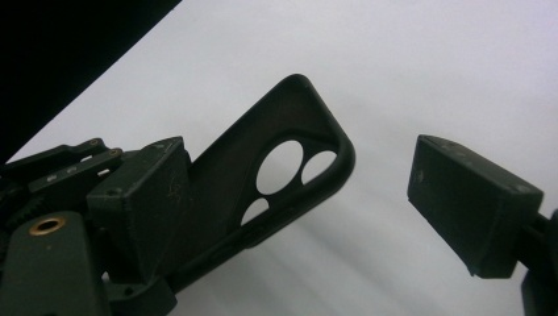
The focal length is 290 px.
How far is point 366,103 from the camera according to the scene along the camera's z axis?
0.783 ft

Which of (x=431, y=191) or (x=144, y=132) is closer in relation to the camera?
(x=431, y=191)

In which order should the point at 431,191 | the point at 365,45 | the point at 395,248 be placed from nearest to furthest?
the point at 431,191
the point at 395,248
the point at 365,45

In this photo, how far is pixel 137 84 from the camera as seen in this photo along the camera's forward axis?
387 mm

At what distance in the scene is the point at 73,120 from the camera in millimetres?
400

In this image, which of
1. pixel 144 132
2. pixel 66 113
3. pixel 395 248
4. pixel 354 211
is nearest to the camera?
pixel 395 248

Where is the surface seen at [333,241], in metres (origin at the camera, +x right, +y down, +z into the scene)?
(0.037, 0.055, 0.191)

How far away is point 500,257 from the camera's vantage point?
0.234 ft

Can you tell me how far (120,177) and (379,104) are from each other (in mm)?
208

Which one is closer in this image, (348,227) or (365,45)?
(348,227)

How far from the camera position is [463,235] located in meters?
0.08

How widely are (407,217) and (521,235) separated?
0.387ft

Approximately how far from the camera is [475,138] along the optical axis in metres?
0.19

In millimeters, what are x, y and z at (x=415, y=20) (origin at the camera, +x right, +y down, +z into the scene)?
(130, -131, 268)

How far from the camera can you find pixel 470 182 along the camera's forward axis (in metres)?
0.08

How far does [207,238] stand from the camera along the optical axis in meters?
0.13

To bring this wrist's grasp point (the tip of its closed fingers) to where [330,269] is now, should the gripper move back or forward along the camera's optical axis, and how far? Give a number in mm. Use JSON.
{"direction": "forward", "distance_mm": 70}

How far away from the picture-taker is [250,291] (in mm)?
194

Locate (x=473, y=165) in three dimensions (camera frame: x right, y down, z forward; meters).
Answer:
(0.053, 0.002, 0.077)

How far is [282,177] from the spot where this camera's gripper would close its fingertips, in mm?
118

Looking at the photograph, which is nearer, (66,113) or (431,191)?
(431,191)

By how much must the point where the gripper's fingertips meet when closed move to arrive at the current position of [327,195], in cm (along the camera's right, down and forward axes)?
(0.8, 0.4, -1.4)

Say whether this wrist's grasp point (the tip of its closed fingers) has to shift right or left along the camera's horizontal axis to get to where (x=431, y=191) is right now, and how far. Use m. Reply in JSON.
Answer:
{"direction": "right", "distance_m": 0.041}

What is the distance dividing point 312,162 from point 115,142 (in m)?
0.25

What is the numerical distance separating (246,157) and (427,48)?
7.94 inches

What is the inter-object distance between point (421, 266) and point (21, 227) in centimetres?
18.0

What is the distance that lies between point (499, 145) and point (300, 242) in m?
0.14
